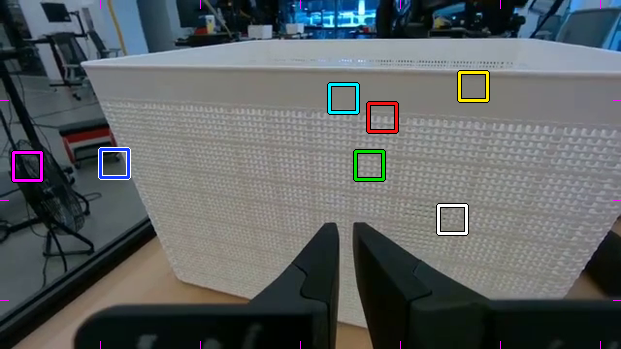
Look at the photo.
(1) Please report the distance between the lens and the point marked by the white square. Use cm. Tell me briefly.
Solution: Looks like 18.5 cm.
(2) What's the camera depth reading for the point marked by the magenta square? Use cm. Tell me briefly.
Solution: 148.0 cm.
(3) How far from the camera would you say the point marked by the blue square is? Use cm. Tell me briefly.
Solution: 251.6 cm from the camera.
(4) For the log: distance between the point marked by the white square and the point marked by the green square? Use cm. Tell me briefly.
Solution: About 5.9 cm apart.
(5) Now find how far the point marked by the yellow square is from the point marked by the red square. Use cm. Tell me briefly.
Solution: It comes to 4.5 cm.
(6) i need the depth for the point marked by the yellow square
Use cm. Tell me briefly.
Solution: Around 14.6 cm.
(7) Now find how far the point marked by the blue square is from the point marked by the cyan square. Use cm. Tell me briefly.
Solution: I'd say 285.0 cm.
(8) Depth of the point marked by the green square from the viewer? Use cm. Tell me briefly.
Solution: I'd estimate 18.3 cm.
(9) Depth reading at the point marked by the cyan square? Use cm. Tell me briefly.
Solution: 16.7 cm or so.
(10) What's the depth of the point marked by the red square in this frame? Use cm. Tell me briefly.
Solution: Around 16.7 cm.
